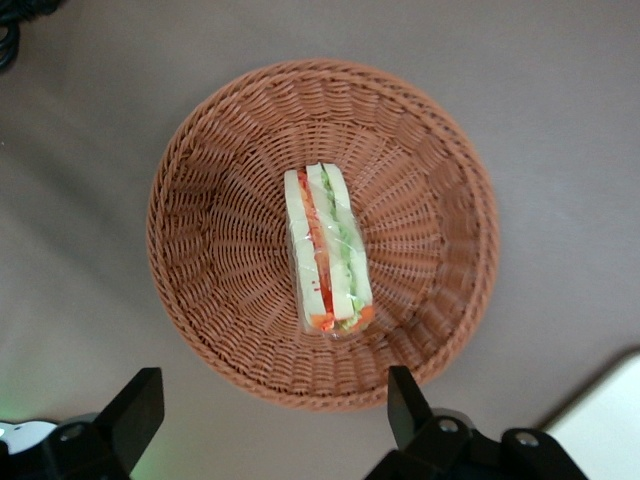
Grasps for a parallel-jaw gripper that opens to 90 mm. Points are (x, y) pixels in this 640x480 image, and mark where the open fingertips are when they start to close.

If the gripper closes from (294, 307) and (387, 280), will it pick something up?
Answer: Yes

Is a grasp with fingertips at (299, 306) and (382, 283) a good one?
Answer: Yes

